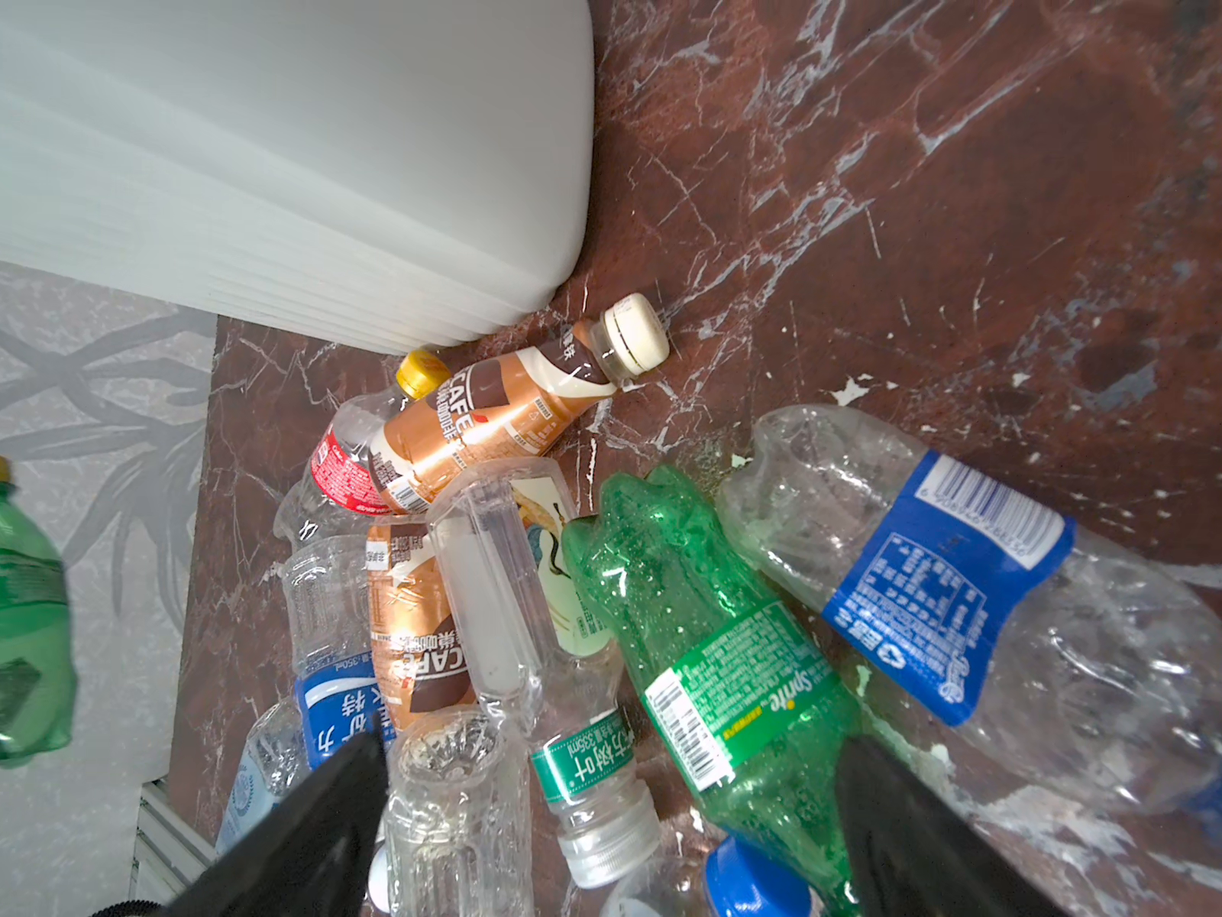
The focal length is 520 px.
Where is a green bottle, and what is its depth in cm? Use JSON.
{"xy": [753, 708], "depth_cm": 15.2}
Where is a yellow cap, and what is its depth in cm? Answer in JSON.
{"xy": [421, 374], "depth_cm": 29.9}
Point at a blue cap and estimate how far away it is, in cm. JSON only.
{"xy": [753, 886], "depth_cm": 16.1}
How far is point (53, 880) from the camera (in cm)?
53.8
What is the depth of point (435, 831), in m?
0.213
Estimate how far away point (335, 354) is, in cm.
44.7
